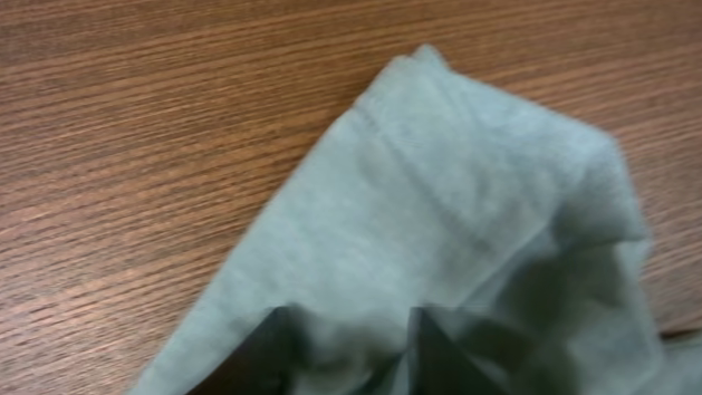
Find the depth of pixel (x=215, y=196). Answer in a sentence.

The distance between the lens and pixel (x=215, y=196) is 11.1 cm.

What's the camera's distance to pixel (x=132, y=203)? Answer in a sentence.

Seen from the camera, pixel (x=132, y=203) lies at a depth of 10.7 cm.

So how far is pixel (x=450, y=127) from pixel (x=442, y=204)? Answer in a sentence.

Taking depth into account, pixel (x=450, y=127) and pixel (x=442, y=204) are 2.5 cm apart.

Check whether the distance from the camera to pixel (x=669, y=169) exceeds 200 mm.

No.

